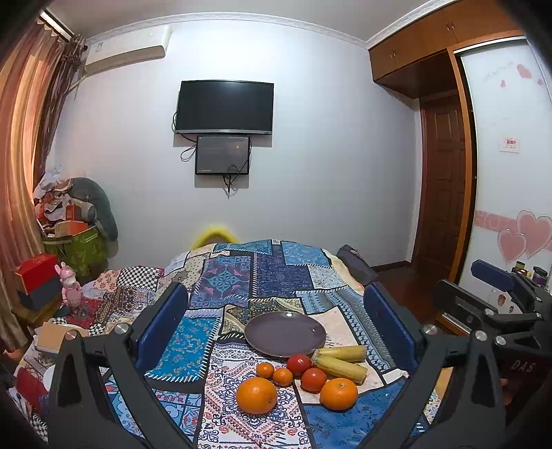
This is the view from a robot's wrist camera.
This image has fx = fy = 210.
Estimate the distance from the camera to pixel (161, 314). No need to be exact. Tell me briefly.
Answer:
About 0.08 metres.
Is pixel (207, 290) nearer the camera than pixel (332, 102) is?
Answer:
Yep
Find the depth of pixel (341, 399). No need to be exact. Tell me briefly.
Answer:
Depth: 0.24 metres.
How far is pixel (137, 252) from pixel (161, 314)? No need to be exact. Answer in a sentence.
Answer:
The distance is about 1.77 metres.
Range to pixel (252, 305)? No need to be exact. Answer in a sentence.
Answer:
It's about 0.60 metres away.
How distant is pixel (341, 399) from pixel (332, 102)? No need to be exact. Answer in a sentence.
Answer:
It's about 1.97 metres.
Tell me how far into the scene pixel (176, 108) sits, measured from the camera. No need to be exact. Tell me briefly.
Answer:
Maybe 1.33 metres.
